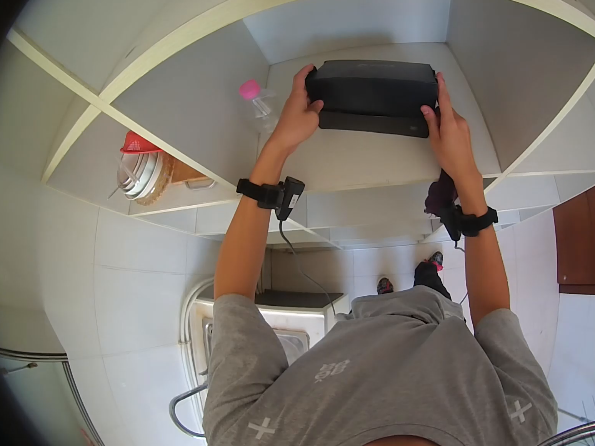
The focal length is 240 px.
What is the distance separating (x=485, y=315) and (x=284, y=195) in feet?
1.29

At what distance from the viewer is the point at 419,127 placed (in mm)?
324

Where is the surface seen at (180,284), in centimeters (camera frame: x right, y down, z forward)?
(-48.7, 25.6, 87.7)

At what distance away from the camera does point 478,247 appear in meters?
0.28

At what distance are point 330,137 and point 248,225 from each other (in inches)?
8.64

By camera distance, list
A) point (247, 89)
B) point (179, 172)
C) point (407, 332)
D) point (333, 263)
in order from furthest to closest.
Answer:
point (333, 263) → point (179, 172) → point (407, 332) → point (247, 89)

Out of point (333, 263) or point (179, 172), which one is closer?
point (179, 172)

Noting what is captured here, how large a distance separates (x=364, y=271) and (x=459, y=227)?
1.16 m

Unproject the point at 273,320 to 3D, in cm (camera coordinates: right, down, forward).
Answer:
(-9.1, 34.1, 78.2)

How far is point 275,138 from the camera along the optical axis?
12.55 inches

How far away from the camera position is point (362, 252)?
1.43 metres

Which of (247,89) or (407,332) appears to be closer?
(247,89)

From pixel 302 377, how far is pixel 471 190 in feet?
1.15

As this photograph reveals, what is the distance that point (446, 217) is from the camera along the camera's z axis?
0.35 m

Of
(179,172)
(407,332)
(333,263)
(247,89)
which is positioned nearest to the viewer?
(247,89)

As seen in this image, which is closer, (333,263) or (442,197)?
(442,197)

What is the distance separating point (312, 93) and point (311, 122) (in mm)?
70

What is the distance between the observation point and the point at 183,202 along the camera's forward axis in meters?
0.54

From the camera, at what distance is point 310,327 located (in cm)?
73.5

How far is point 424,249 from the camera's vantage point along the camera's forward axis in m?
1.33

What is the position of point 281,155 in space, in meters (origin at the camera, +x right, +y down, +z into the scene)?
(-0.024, -0.095, 0.329)

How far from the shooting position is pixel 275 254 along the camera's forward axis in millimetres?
1620

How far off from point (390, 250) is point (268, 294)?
876 millimetres
